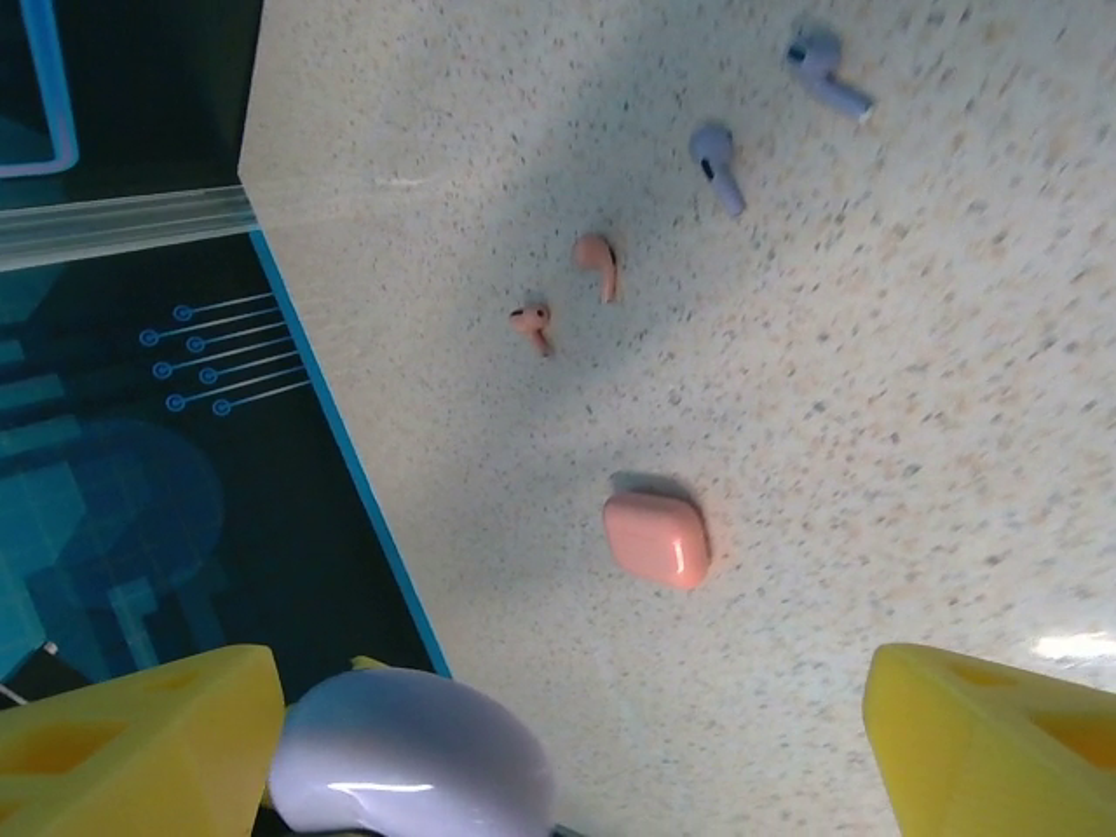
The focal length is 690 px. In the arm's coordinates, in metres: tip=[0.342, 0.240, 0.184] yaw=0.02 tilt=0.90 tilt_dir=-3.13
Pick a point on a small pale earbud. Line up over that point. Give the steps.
Small pale earbud: pixel (595, 253)
Going straight down, the gripper lands at: (1055, 373)
Offset right in the picture ≈ -0.180 m
Offset up in the picture ≈ 0.006 m
Picture right, in the arm's axes = (cos(yaw), sin(yaw)) = (cos(0.02), sin(0.02)) = (1.000, 0.020)
Picture up, in the arm's axes = (-sin(yaw), cos(yaw)) = (-0.020, 1.000)
Move = offset right * picture right + offset up * picture up = -0.180 * (1.000, 0.020) + 0.006 * (-0.020, 1.000) = (-0.180, 0.002) m
New position = tip + move = (0.342, 0.240) + (-0.180, 0.002) = (0.162, 0.242) m
Distance to move = sqrt((-0.180)^2 + 0.002^2) = 0.180 m
Lined up before the move (within 0.02 m)? 0.180 >= 0.02, so no
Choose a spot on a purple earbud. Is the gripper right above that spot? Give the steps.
Purple earbud: pixel (815, 47)
Going straight down, the gripper lands at: (1055, 373)
Offset right in the picture ≈ -0.079 m
Offset up in the picture ≈ 0.083 m
Picture right, in the arm's axes = (cos(yaw), sin(yaw)) = (cos(0.02), sin(0.02)) = (1.000, 0.020)
Picture up, in the arm's axes = (-sin(yaw), cos(yaw)) = (-0.020, 1.000)
Move = offset right * picture right + offset up * picture up = -0.079 * (1.000, 0.020) + 0.083 * (-0.020, 1.000) = (-0.081, 0.081) m
New position = tip + move = (0.342, 0.240) + (-0.081, 0.081) = (0.261, 0.321) m
Distance to move = sqrt((-0.081)^2 + 0.081^2) = 0.115 m
Lined up (within 0.02 m)? 0.115 >= 0.02, so no
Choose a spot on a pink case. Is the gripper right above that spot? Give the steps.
Pink case: pixel (656, 532)
Going straight down, the gripper lands at: (1055, 373)
Offset right in the picture ≈ -0.127 m
Offset up in the picture ≈ -0.113 m
Picture right, in the arm's axes = (cos(yaw), sin(yaw)) = (cos(0.02), sin(0.02)) = (1.000, 0.020)
Picture up, in the arm's axes = (-sin(yaw), cos(yaw)) = (-0.020, 1.000)
Move = offset right * picture right + offset up * picture up = -0.127 * (1.000, 0.020) + (-0.113) * (-0.020, 1.000) = (-0.125, -0.116) m
New position = tip + move = (0.342, 0.240) + (-0.125, -0.116) = (0.217, 0.124) m
Distance to move = sqrt((-0.125)^2 + (-0.116)^2) = 0.171 m
Lined up (within 0.02 m)? 0.171 >= 0.02, so no
